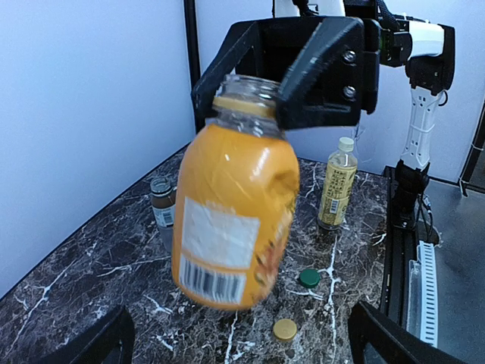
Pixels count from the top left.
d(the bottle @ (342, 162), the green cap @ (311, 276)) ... 22.5 cm
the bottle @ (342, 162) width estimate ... 5.9 cm
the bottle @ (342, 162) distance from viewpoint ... 47.4 cm
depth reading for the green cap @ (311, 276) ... 45.5 cm
